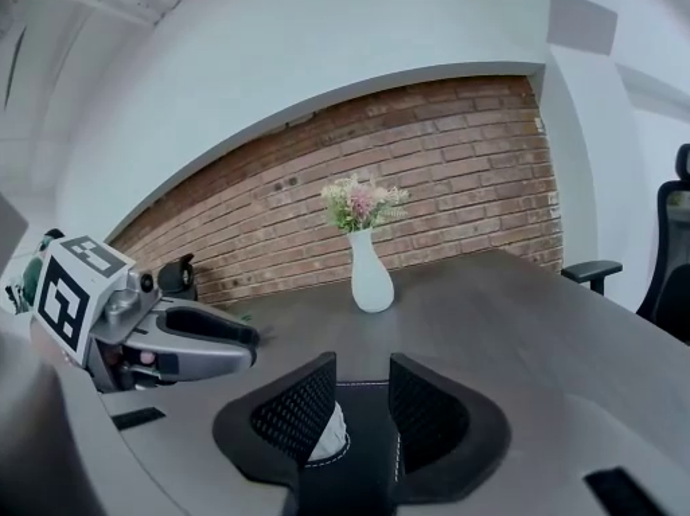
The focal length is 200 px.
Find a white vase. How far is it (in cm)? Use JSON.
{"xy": [371, 281], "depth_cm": 48.0}
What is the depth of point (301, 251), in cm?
81.9
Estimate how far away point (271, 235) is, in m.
0.82
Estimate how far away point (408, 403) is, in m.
0.08
